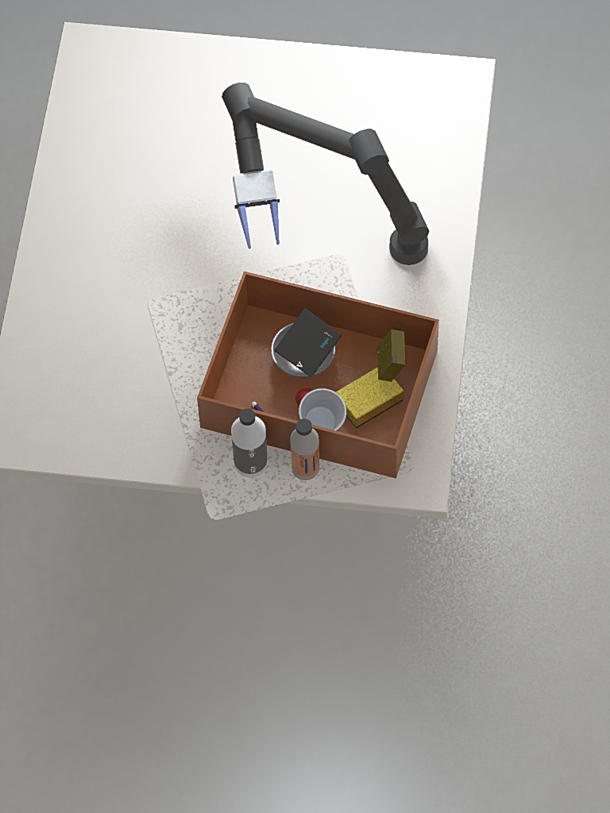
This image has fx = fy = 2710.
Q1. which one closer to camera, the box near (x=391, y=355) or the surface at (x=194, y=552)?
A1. box near (x=391, y=355)

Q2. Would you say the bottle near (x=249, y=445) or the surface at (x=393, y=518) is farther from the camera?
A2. surface at (x=393, y=518)

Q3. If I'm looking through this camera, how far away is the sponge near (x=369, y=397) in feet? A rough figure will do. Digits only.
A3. 17

